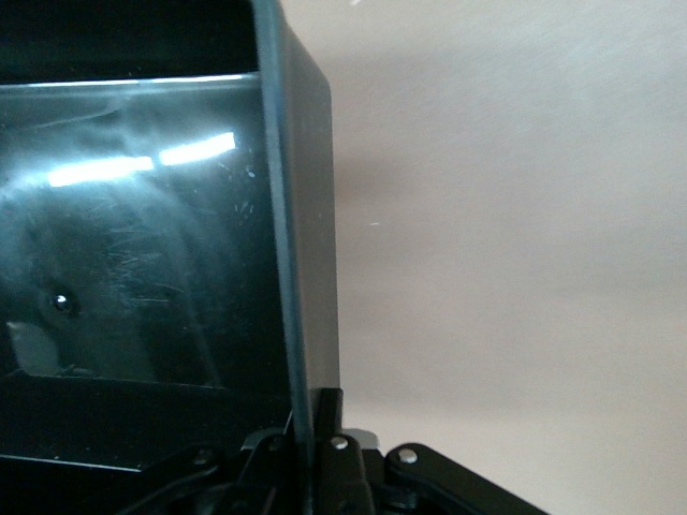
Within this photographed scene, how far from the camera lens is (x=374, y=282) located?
0.30m

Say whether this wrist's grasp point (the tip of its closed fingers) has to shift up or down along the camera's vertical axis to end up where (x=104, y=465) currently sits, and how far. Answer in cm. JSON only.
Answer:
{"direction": "down", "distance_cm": 5.1}

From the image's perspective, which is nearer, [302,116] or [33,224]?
[302,116]

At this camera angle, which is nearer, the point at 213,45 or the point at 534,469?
the point at 213,45

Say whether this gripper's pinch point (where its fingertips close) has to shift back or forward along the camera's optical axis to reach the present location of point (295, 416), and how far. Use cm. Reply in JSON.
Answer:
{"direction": "back", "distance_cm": 4.7}

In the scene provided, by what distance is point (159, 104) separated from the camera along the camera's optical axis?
199mm

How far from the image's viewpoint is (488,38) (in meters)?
0.24

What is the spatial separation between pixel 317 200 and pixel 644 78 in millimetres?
228

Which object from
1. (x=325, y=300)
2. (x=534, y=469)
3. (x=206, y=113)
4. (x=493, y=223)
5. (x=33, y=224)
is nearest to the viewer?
(x=325, y=300)

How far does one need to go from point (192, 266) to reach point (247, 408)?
87 mm

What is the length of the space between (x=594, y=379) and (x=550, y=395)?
0.107ft

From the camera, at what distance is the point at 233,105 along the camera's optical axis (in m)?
0.20

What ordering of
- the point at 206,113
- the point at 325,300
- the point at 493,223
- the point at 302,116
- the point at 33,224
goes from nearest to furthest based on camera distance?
the point at 302,116 < the point at 325,300 < the point at 206,113 < the point at 33,224 < the point at 493,223

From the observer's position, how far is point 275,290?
222 mm

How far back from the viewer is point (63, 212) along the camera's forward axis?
0.734ft

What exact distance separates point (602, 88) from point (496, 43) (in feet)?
0.22

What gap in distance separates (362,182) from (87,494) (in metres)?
0.23

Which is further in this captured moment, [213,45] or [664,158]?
[664,158]

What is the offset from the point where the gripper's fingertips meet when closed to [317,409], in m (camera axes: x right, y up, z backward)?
(0.002, 0.012, 0.033)

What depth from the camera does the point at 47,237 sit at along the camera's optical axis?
231mm

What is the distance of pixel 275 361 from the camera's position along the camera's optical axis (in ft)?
0.77

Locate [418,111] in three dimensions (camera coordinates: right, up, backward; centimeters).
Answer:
(4.5, 9.2, -25.8)

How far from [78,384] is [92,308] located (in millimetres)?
56

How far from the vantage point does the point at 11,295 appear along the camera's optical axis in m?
0.25

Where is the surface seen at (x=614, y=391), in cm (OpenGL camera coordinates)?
(19.5, -9.6, -29.9)

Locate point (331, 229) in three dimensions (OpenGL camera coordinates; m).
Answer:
(-0.006, 0.011, -0.158)

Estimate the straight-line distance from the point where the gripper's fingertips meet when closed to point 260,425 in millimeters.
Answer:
84
